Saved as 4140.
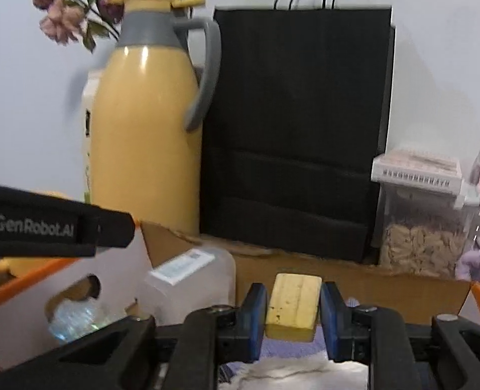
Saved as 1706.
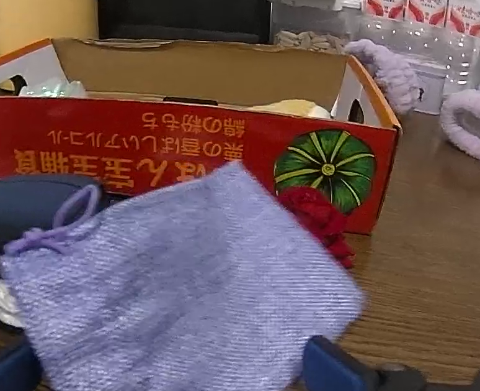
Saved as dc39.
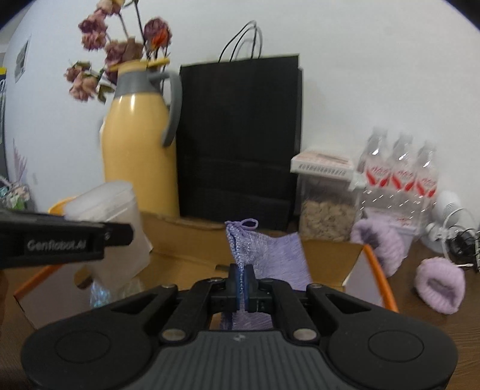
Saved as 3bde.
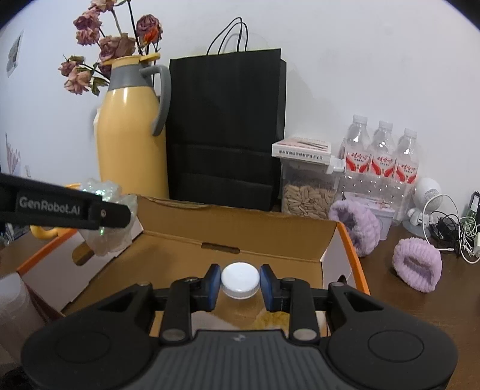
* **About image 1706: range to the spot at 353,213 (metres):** 0.274
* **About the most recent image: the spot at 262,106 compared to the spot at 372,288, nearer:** spot at 372,288
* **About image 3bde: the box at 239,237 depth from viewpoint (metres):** 0.316
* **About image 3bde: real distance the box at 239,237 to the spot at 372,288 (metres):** 0.204
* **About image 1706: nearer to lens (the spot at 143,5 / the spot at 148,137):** spot at 148,137
